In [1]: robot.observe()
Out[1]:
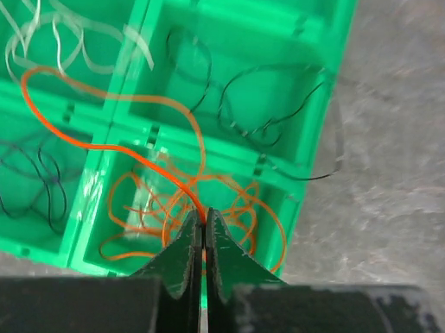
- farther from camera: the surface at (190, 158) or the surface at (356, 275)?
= surface at (356, 275)
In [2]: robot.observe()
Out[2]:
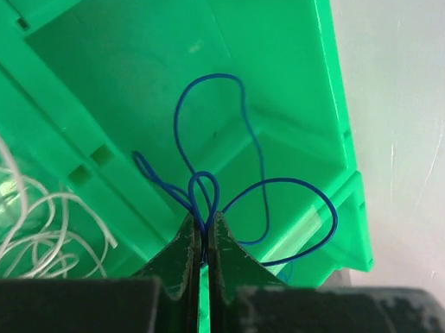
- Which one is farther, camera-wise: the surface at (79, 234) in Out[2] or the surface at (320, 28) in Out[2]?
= surface at (79, 234) in Out[2]
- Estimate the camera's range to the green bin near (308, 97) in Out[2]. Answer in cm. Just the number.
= 19.2
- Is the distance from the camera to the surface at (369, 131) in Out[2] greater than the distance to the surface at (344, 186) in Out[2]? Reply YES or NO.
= YES
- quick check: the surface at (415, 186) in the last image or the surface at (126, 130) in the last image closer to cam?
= surface at (126, 130) in the last image
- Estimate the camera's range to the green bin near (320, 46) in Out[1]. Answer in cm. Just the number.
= 29.3
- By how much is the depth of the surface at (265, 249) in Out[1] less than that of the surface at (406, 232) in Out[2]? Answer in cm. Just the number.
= 5.7
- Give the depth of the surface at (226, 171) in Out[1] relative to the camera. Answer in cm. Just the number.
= 27.4
